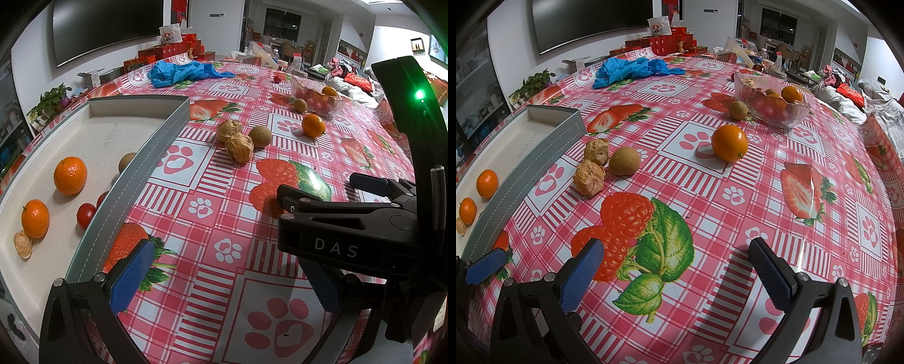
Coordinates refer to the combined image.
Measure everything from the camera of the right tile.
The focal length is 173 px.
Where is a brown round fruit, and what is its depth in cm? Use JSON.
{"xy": [625, 161], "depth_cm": 13.6}
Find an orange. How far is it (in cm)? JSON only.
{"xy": [729, 143], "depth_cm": 13.9}
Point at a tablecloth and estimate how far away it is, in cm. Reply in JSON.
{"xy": [708, 196], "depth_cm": 13.6}
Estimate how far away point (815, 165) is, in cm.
16.0
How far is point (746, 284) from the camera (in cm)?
9.5
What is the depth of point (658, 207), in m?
0.131
